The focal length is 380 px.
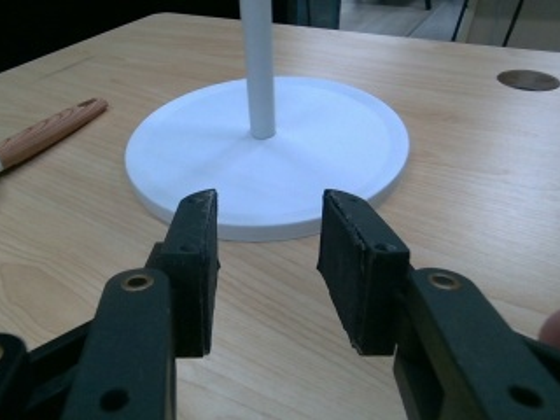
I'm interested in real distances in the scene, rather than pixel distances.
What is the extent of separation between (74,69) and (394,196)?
41.4 centimetres

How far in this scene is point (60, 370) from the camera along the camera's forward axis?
63 mm

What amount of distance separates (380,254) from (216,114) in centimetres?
26.6

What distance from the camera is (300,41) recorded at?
1.576 feet

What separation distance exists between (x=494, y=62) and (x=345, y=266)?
0.406m

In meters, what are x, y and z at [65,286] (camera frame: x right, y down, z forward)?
(-0.116, 0.041, 0.196)

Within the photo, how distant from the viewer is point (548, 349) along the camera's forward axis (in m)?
0.068

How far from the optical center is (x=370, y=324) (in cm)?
8.2

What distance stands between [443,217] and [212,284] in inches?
7.23

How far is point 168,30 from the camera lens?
548 mm

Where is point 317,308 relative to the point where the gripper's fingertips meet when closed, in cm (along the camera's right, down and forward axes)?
(1.9, 4.1, 7.2)

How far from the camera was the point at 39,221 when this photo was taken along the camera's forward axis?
235mm

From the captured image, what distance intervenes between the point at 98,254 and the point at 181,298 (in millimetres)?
162

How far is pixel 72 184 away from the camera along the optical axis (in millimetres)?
264

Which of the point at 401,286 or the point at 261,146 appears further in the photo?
the point at 261,146

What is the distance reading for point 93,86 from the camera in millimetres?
398

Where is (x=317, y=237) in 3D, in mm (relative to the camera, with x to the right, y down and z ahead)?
(21, 16, 221)

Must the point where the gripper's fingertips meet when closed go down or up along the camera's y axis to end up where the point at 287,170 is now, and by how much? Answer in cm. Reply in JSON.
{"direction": "up", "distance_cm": 3.2}

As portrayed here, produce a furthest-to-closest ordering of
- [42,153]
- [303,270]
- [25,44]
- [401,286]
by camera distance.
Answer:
[25,44]
[42,153]
[303,270]
[401,286]

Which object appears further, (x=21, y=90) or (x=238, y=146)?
(x=21, y=90)

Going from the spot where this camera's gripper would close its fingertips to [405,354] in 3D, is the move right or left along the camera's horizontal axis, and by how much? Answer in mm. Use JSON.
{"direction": "right", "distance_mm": 25}

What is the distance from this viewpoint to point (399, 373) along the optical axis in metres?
0.077

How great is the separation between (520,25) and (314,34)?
1.115 m

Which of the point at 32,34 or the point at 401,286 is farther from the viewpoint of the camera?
the point at 32,34

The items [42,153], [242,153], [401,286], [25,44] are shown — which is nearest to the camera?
[401,286]

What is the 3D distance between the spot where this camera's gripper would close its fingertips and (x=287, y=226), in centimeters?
10.2

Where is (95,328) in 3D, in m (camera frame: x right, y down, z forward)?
(-0.029, 0.018, 0.057)
